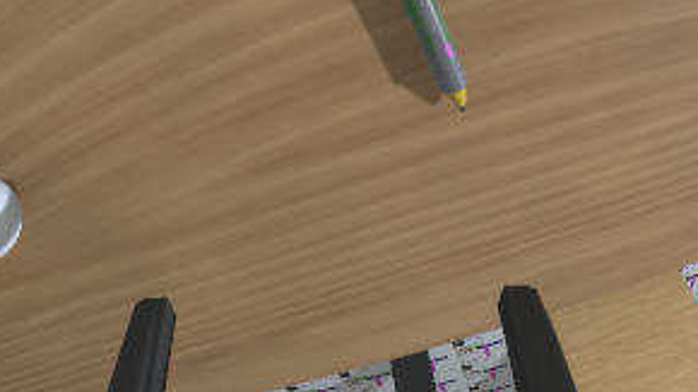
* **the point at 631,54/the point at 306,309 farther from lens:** the point at 306,309
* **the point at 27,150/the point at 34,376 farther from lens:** the point at 34,376
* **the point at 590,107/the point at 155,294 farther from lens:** the point at 155,294
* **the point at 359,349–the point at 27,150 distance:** 204 mm
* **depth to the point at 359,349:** 295 mm
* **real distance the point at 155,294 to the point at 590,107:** 208 mm
